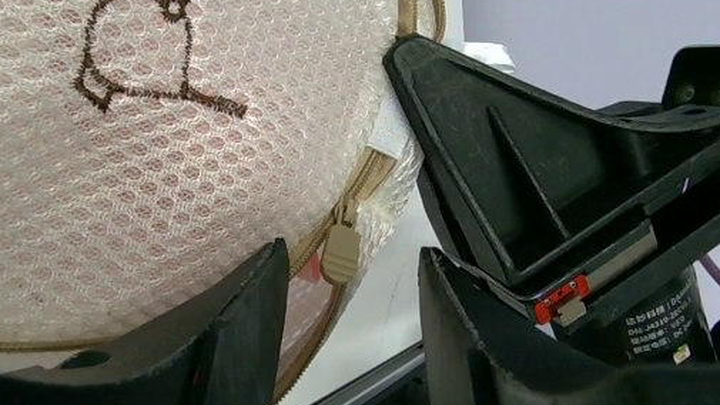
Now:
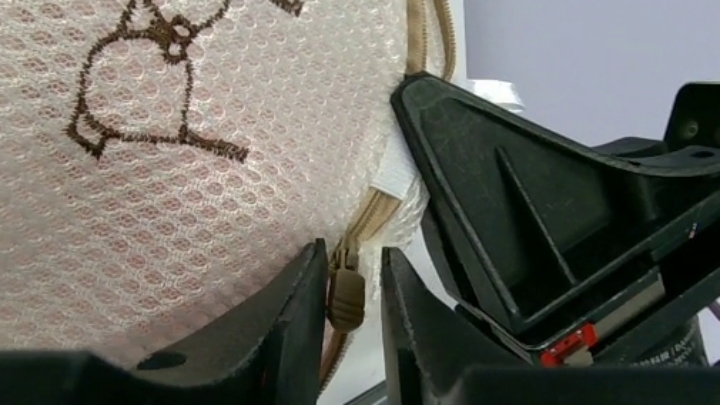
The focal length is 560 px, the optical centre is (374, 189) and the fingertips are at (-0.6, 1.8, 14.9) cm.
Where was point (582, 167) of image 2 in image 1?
[574, 125]
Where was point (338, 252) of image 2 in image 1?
[337, 209]
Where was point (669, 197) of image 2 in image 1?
[661, 154]
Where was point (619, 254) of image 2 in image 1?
[611, 208]
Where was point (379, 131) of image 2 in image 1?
[374, 92]
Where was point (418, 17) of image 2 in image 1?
out of view
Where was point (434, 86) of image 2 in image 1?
[424, 47]
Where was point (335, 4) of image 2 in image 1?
out of view
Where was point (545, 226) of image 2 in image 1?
[538, 183]
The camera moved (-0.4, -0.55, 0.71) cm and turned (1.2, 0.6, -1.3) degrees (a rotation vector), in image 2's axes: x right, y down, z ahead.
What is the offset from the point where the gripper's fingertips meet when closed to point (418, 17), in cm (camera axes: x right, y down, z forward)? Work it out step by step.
Same point in image 1: out of view, so can't triangulate
Depth ≈ 15.9 cm
Right of the camera = (x − centre x) × depth ÷ focal length = (418 − 374) × 15.9 ÷ 560 = 1.2 cm
Down from the camera = (y − centre y) × depth ÷ focal length = (17 − 189) × 15.9 ÷ 560 = -4.9 cm
From the fingertips = (right, down, depth) − fingertips = (1.2, -4.9, 15.9) − (-0.6, 1.8, 14.9) = (1.8, -6.7, 1.0) cm
Between the fingers? no
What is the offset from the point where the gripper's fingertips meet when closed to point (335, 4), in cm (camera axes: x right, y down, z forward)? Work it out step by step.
Same point in image 1: out of view, so can't triangulate
Depth ≈ 14.0 cm
Right of the camera = (x − centre x) × depth ÷ focal length = (335 − 374) × 14.0 ÷ 560 = -1.0 cm
Down from the camera = (y − centre y) × depth ÷ focal length = (4 − 189) × 14.0 ÷ 560 = -4.6 cm
From the fingertips = (right, down, depth) − fingertips = (-1.0, -4.6, 14.0) − (-0.6, 1.8, 14.9) = (-0.4, -6.4, -0.9) cm
Between the fingers? no
